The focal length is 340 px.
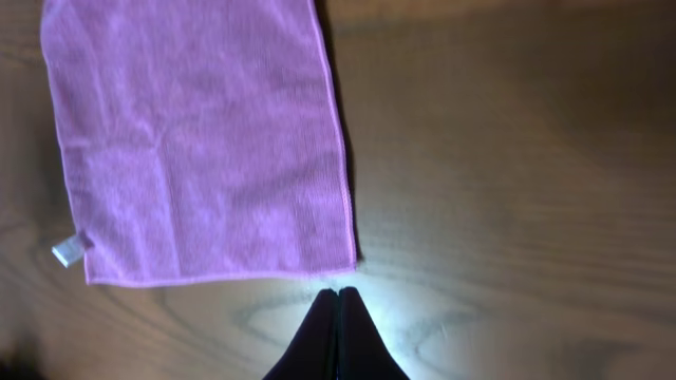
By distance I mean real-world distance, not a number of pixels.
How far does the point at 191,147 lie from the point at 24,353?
1.232ft

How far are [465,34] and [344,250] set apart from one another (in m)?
0.158

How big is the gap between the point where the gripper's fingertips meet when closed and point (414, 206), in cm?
13.9

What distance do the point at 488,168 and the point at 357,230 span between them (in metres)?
0.093

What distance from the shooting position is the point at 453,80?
0.207m

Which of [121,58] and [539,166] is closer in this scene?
[539,166]

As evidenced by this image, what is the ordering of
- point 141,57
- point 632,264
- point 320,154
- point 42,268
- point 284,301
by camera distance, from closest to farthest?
point 632,264
point 320,154
point 284,301
point 141,57
point 42,268

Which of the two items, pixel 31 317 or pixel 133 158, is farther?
pixel 31 317

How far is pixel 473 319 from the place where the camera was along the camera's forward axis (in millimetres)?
212

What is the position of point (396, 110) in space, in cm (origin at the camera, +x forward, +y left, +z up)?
(22.2, -4.0, 5.1)

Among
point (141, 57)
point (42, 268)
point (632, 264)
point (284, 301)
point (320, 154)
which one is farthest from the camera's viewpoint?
point (42, 268)

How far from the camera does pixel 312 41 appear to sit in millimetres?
242

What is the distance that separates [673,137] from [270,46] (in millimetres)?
246

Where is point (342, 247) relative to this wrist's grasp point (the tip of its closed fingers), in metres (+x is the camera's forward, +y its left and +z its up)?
(0.147, -0.006, -0.007)

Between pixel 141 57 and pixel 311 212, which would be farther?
pixel 141 57

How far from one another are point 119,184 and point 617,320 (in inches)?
15.62

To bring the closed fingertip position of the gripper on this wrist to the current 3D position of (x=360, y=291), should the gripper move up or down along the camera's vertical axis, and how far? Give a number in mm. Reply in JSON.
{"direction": "down", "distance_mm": 38}

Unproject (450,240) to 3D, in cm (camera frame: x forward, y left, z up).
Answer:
(21.4, -7.2, -3.2)

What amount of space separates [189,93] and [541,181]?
269 millimetres

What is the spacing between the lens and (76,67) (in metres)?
0.343

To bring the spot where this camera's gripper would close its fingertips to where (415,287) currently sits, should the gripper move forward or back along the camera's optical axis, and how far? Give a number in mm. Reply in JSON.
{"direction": "forward", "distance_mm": 130}

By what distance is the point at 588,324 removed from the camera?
18.8 cm

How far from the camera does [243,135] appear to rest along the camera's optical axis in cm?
27.0

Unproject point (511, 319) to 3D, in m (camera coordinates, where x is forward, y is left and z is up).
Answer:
(0.203, -0.106, -0.078)

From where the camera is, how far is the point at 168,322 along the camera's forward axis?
1.044 ft

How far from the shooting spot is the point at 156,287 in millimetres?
322

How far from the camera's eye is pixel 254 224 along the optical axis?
26.9 centimetres
